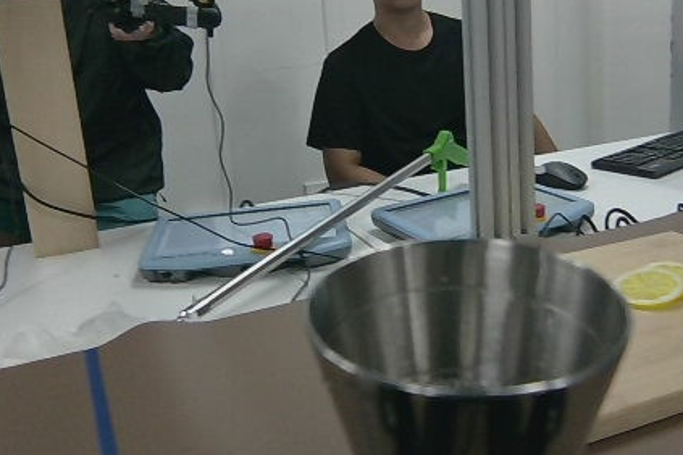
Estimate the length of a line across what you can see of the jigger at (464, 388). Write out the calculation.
Real size ~ 3.9 cm
Opposite edges: (330, 388), (606, 388)
Apparent size = 606 - 330 = 276 px
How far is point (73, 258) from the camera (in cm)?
114.4
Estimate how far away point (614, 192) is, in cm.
134.2
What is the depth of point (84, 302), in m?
0.982
